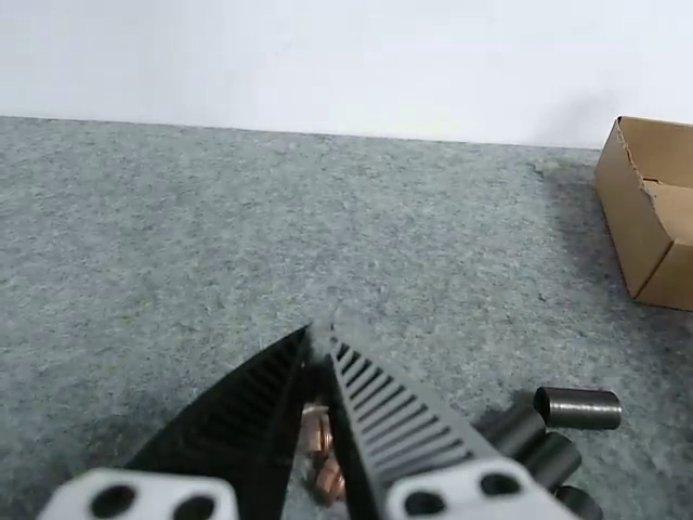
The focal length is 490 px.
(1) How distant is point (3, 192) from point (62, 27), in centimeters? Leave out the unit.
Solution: 15.0
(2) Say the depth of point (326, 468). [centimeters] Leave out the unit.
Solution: 19.4
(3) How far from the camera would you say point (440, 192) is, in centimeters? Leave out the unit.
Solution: 38.2
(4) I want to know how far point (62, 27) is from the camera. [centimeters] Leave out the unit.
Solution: 40.0
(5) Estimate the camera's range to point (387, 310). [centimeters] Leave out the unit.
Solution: 27.9
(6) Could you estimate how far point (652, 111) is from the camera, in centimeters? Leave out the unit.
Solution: 43.4
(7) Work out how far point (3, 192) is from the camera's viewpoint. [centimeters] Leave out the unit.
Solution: 35.3
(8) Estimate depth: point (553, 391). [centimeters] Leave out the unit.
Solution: 22.4
